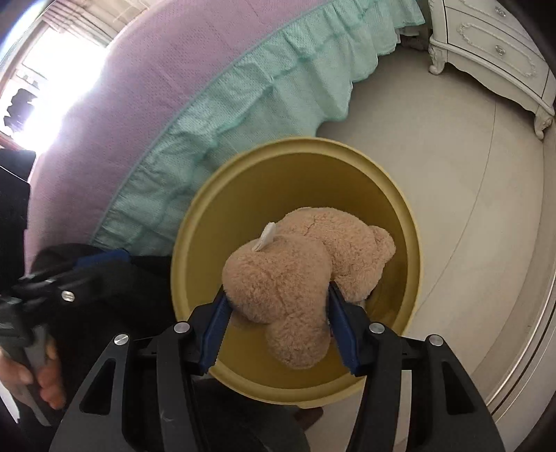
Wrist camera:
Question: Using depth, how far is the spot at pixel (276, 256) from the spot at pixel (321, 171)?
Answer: 7.3 inches.

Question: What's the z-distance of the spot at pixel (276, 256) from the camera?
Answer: 4.3 inches.

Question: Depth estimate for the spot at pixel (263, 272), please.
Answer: 4.0 inches.

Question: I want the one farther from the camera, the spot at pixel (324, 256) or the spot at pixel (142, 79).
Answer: The spot at pixel (142, 79).

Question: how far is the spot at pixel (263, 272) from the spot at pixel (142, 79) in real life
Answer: 10.1 inches.

